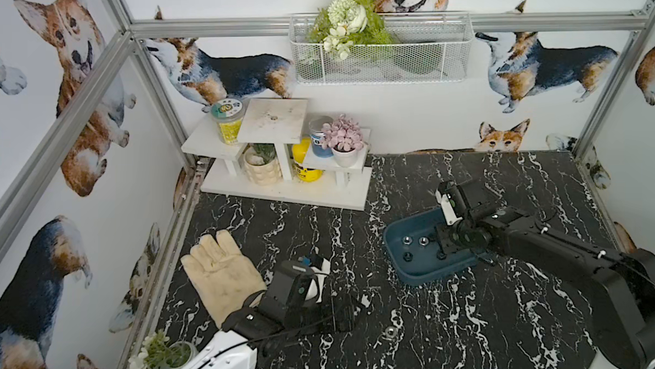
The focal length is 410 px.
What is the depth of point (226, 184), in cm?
116.9
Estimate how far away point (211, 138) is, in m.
1.054
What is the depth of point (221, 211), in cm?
111.8
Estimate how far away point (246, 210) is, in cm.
112.0
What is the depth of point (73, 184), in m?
0.762
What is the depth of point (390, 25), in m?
0.931
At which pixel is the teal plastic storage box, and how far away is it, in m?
(414, 249), 1.030 m
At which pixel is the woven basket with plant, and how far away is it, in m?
(263, 167), 1.105 m
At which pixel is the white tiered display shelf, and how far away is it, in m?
(273, 160), 1.108 m
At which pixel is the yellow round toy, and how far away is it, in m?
(300, 150), 1.071 m
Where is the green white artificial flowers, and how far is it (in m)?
(351, 18), 0.788 m
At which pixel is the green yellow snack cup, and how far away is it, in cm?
(229, 112), 99.4 cm
